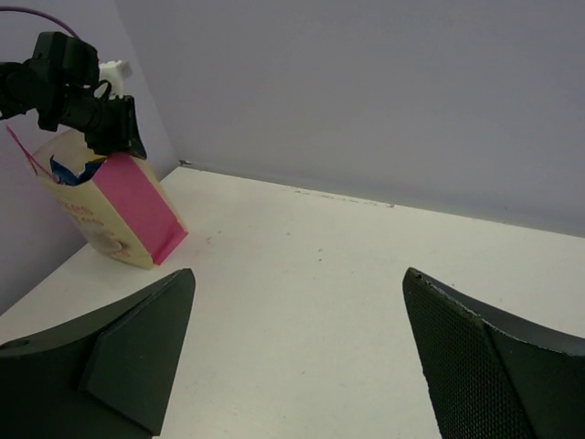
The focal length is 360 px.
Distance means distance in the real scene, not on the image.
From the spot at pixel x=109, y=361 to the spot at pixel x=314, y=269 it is 62.6 cm.
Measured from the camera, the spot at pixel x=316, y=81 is 74.4 cm away.
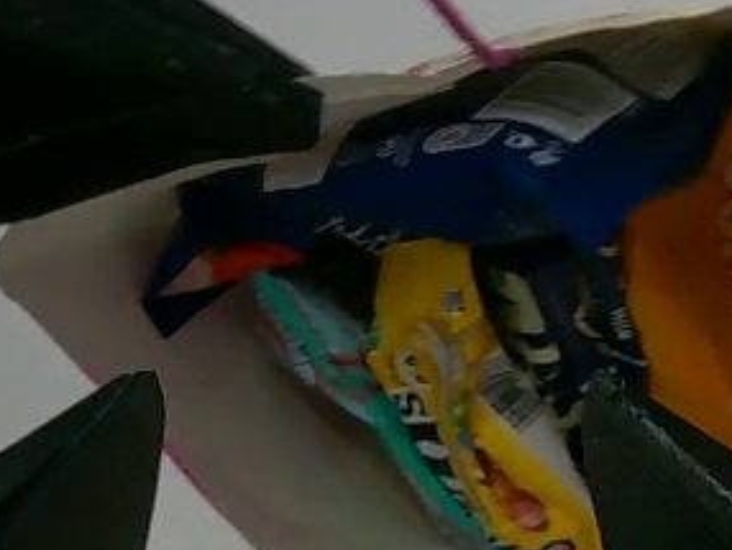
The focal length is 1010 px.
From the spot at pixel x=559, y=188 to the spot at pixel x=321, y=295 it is 11.4 cm.
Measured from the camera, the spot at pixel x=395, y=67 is 61.4 cm away.
